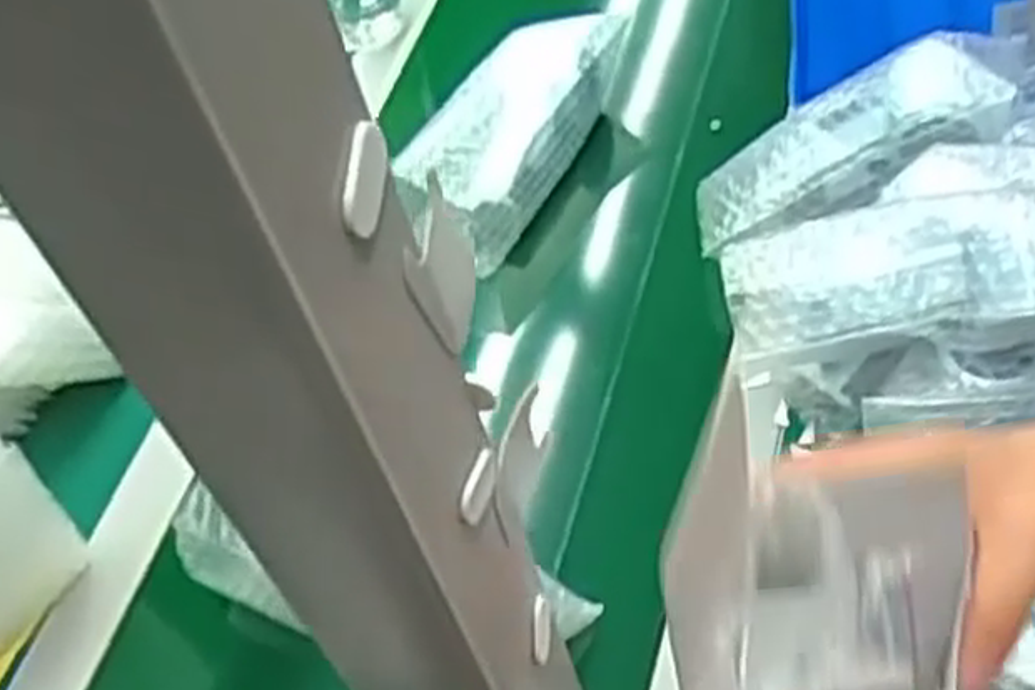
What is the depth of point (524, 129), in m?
0.824
